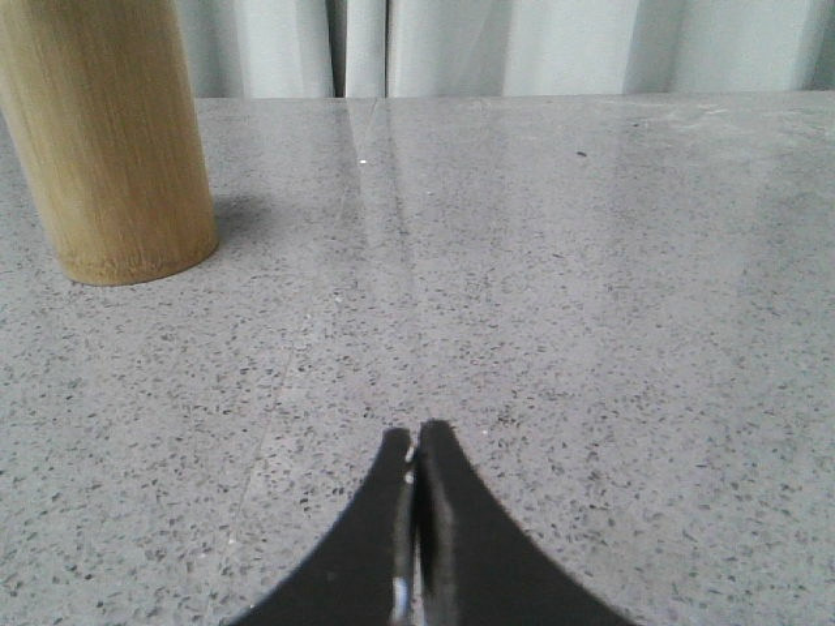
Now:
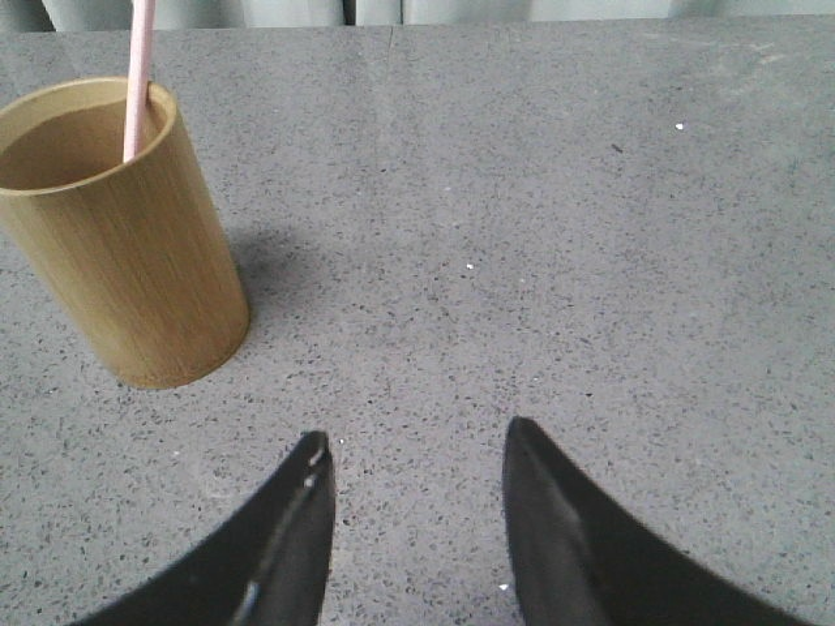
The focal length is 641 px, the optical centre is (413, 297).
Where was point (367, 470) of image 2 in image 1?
[327, 335]
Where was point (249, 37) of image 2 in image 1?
[247, 103]
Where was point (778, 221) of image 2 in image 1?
[738, 189]
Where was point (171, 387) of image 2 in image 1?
[128, 284]
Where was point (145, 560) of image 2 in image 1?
[69, 397]
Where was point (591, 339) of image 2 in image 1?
[564, 255]
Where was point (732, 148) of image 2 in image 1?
[688, 153]
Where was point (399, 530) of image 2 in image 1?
[359, 374]
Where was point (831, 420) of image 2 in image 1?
[815, 300]
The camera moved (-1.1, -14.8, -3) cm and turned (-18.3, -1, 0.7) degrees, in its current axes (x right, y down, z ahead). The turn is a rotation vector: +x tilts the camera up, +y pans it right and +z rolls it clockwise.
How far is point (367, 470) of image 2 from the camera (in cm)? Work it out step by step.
Same point in image 1: (327, 335)
Lens distortion: small
With the camera's turn undone = (327, 335) rotated by (18.3, 1, -0.7) degrees = (335, 128)
Disparity in y = 128 - 470 = -342 px
Pixels from centre = 128 - 297 = -169 px
Depth = (focal length · move down - pixels from centre · move ahead) / disparity = (641 · (-14.8) - (-169) · (-3)) / (-342) = (-9486.8 - 507) / (-342) = -9993.8 / (-342) = 29.2 cm
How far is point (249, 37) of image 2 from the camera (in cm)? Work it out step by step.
Same point in image 1: (247, 103)
Lens distortion: small
With the camera's turn undone = (247, 103) rotated by (18.3, 1, -0.7) degrees = (228, -150)
Disparity in y = -150 - 37 = -187 px
Pixels from centre = -150 - 297 = -447 px
Depth = (focal length · move down - pixels from centre · move ahead) / disparity = (641 · (-14.8) - (-447) · (-3)) / (-187) = (-9486.8 - 1341) / (-187) = -10827.8 / (-187) = 57.9 cm
